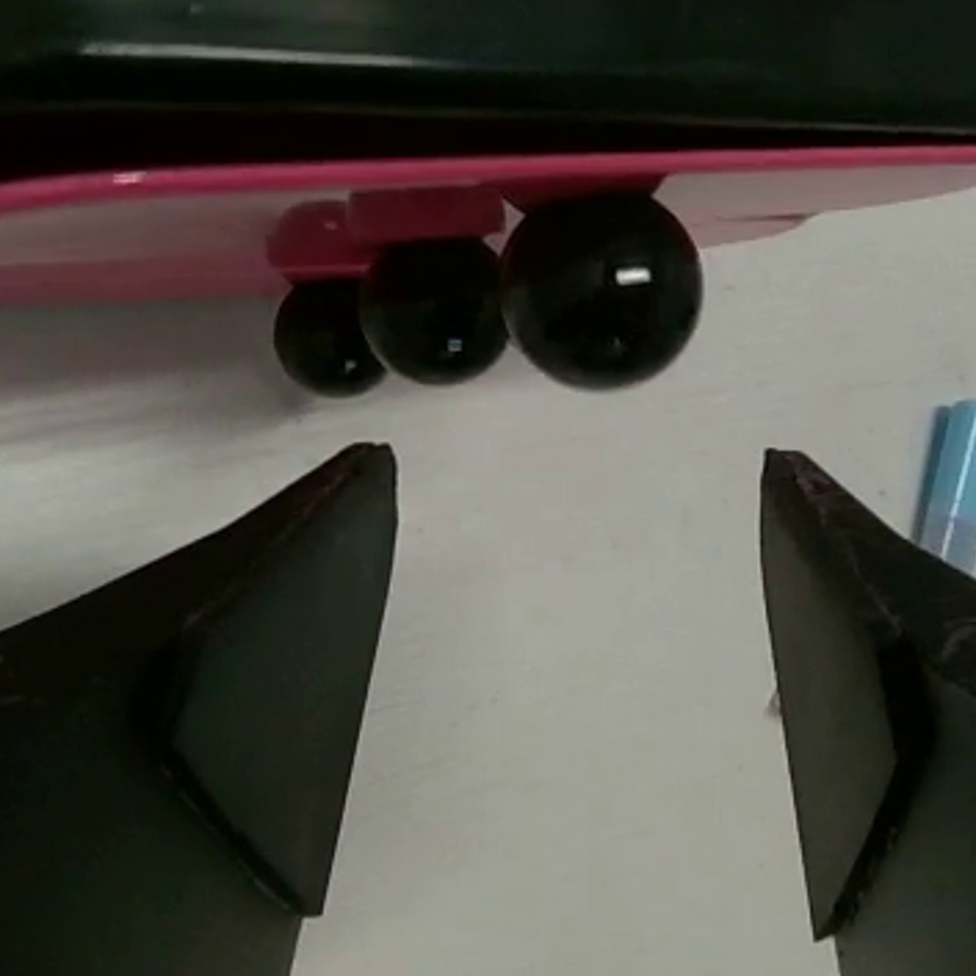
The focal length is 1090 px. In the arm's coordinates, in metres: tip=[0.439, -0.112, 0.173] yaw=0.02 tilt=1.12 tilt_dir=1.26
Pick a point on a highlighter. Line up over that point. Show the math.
Highlighter: pixel (974, 429)
Where the gripper would land: (256, 484)
Gap right in the image: about 0.257 m
Gap up in the image: about 0.022 m
Image right, in the arm's axes = (cos(yaw), sin(yaw)) = (cos(0.02), sin(0.02)) = (1.000, 0.020)
Image up, in the arm's axes = (-sin(yaw), cos(yaw)) = (-0.020, 1.000)
Move = gap right * image right + gap up * image up = 0.257 * (1.000, 0.020) + 0.022 * (-0.020, 1.000) = (0.257, 0.027) m
Target = tip + move = (0.439, -0.112) + (0.257, 0.027) = (0.696, -0.085) m
Distance to move = sqrt(0.257^2 + 0.027^2) = 0.258 m
Lined up before moving (within 0.02 m)? 0.258 >= 0.02, so no
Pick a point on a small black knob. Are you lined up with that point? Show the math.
Small black knob: pixel (598, 269)
Where the gripper would land: (256, 484)
Gap right in the image: about 0.001 m
Gap up in the image: about 0.028 m
Image right, in the arm's axes = (cos(yaw), sin(yaw)) = (cos(0.02), sin(0.02)) = (1.000, 0.020)
Image up, in the arm's axes = (-sin(yaw), cos(yaw)) = (-0.020, 1.000)
Move = gap right * image right + gap up * image up = 0.001 * (1.000, 0.020) + 0.028 * (-0.020, 1.000) = (0.000, 0.028) m
Target = tip + move = (0.439, -0.112) + (0.000, 0.028) = (0.439, -0.084) m
Distance to move = sqrt(0.000^2 + 0.028^2) = 0.028 m
Lined up (within 0.02 m)? 0.028 >= 0.02, so no
